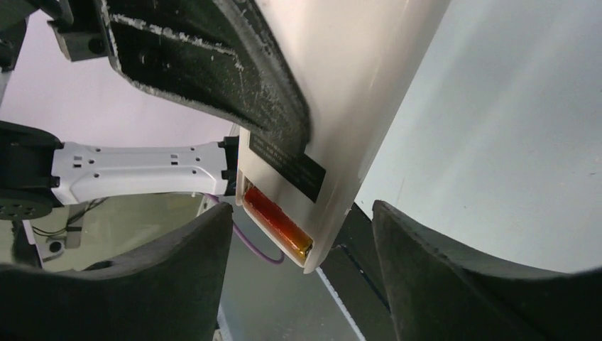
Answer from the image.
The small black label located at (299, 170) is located 0.05 m from the end effector's fingertips.
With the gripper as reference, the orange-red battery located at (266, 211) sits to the left.
